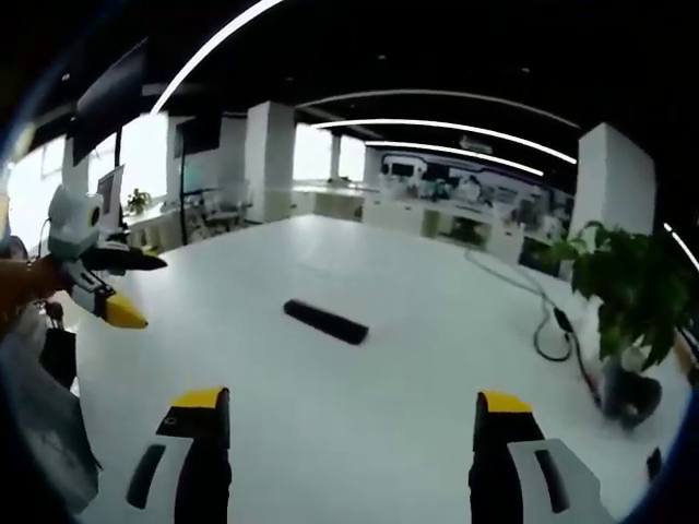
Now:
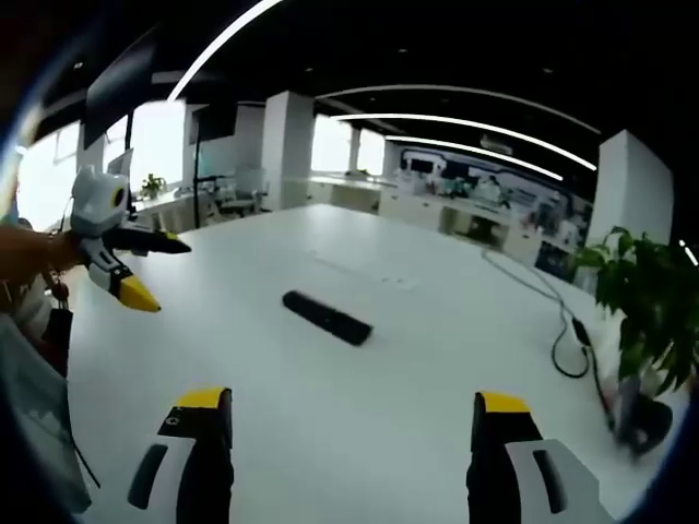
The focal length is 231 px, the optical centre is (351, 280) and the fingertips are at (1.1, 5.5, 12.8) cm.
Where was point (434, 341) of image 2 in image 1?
[425, 337]
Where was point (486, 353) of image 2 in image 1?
[474, 346]
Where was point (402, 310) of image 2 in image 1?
[394, 311]
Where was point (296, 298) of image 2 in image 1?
[296, 306]
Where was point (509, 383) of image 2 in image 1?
[498, 373]
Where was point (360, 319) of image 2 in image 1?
[356, 321]
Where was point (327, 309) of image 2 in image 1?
[325, 314]
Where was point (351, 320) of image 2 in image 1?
[348, 322]
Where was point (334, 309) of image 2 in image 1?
[332, 314]
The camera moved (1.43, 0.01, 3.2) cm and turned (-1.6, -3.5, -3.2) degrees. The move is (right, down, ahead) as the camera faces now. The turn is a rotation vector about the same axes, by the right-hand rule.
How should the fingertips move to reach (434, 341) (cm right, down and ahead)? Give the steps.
Same point in image 1: (425, 337)
Lens distortion: small
With the camera's turn undone = (425, 337) rotated by (1.6, 3.5, 3.2) degrees = (437, 336)
Shift in y = 336 - 341 = -5 px, too small to triangulate
Estimated depth ≈ 32.0 cm
Right of the camera ≈ 12.3 cm
Down from the camera ≈ 9.0 cm
Offset = (right, down, depth) - fingertips = (12.3, 9.0, 32.0) - (1.1, 5.5, 12.8) = (11.2, 3.5, 19.2) cm
Between the fingers? no
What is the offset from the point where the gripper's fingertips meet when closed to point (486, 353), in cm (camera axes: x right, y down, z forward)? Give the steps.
Same point in image 1: (474, 346)
Lens distortion: too large to triangulate
Estimated depth ≈ 30.1 cm
Right of the camera ≈ 20.9 cm
Down from the camera ≈ 11.2 cm
Offset = (right, down, depth) - fingertips = (20.9, 11.2, 30.1) - (1.1, 5.5, 12.8) = (19.8, 5.7, 17.3) cm
Between the fingers? no
